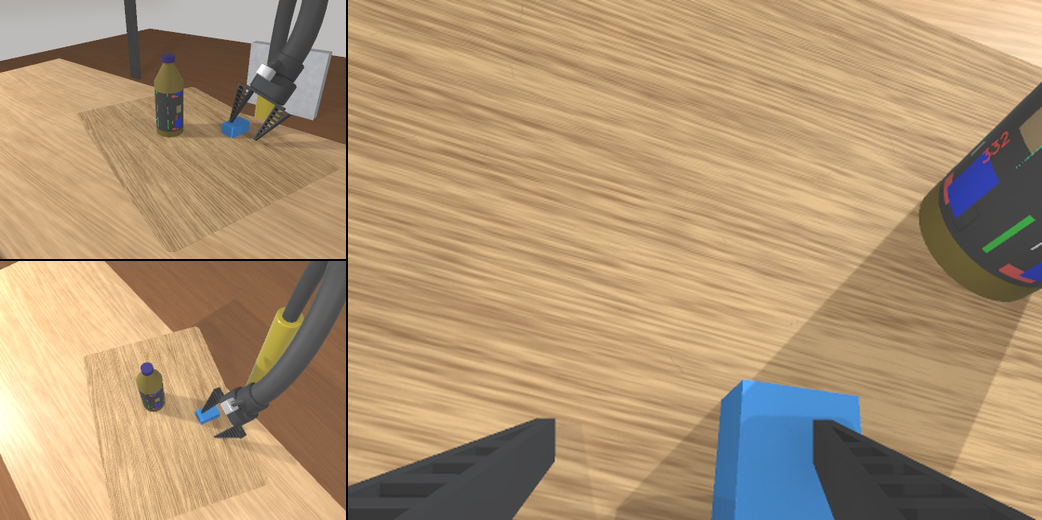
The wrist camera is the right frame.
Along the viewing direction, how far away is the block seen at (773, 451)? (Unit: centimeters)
approximately 11.9 centimeters
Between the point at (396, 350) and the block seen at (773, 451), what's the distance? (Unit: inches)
approximately 4.4 inches
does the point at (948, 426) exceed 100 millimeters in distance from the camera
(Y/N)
Y
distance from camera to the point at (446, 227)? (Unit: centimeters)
approximately 16.2 centimeters
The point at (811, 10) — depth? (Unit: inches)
approximately 10.8 inches
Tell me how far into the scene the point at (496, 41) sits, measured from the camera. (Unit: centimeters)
approximately 20.9 centimeters
